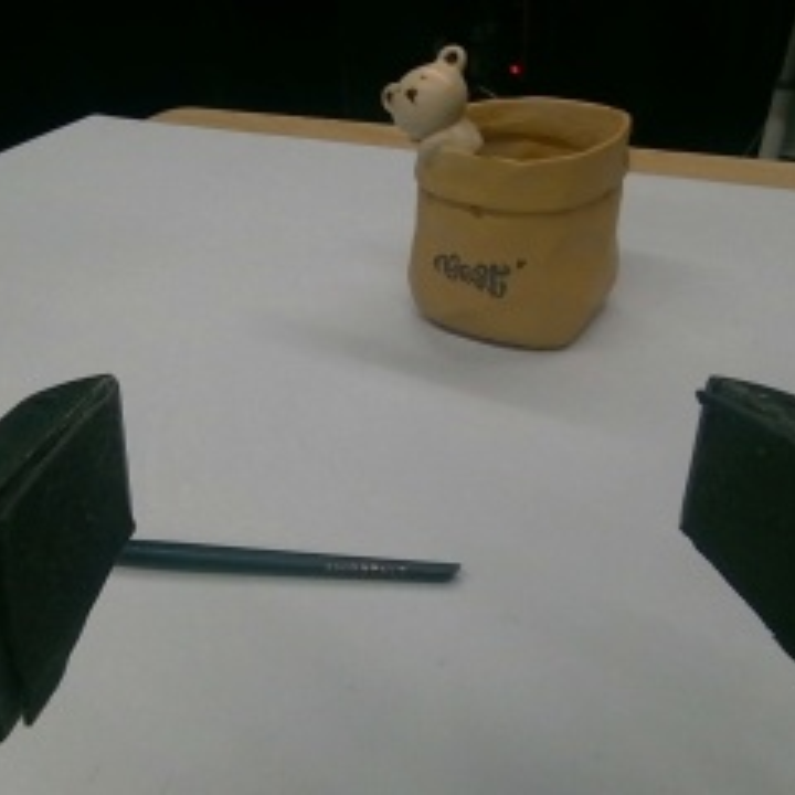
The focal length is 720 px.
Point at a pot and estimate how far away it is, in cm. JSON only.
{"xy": [511, 216], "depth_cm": 25.1}
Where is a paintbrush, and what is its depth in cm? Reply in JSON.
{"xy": [289, 561], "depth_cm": 20.9}
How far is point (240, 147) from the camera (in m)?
0.540
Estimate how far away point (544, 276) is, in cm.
26.1
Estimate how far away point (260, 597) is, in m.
0.207
